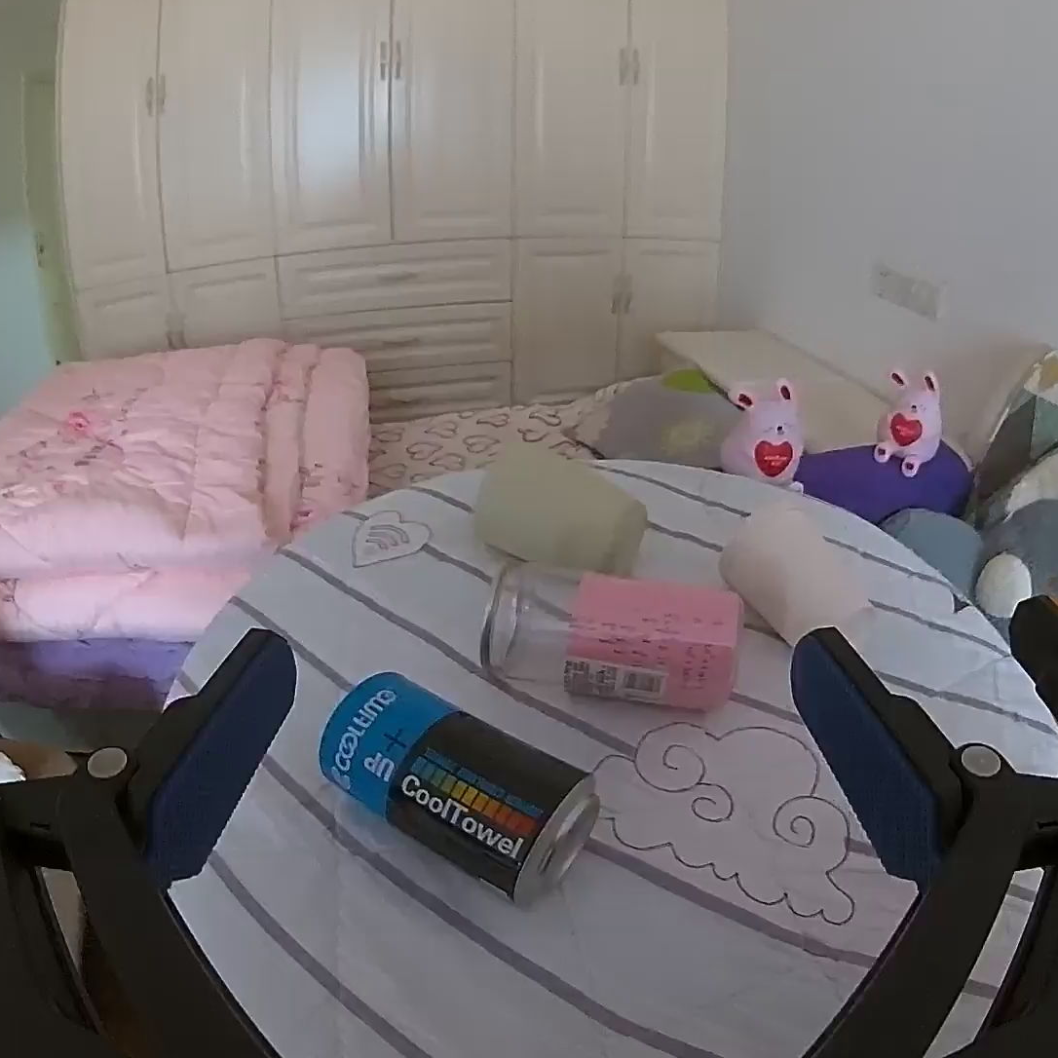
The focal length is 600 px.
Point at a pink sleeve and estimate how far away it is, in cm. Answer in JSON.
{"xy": [617, 638], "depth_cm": 28.9}
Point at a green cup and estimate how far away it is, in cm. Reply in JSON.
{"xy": [560, 518], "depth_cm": 39.1}
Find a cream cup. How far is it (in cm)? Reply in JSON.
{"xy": [792, 580], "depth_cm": 33.5}
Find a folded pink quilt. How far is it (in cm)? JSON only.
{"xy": [134, 502], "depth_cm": 75.5}
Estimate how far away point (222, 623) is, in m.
0.355
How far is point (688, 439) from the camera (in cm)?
127.2
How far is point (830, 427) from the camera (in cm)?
124.0
